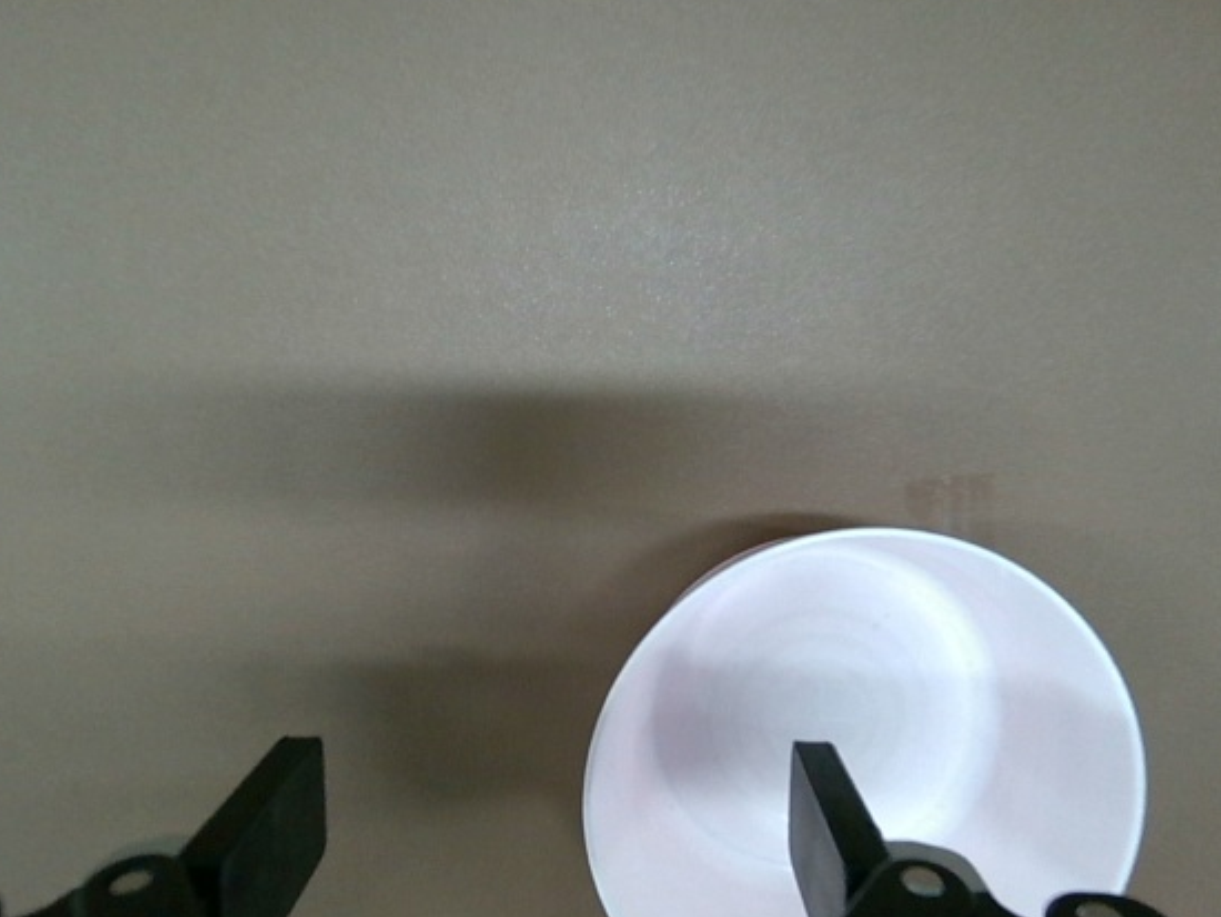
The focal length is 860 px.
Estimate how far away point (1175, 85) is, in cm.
21.0
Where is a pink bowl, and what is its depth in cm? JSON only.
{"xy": [942, 676], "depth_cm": 21.8}
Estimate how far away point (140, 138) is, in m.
0.21
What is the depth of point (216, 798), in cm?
22.3
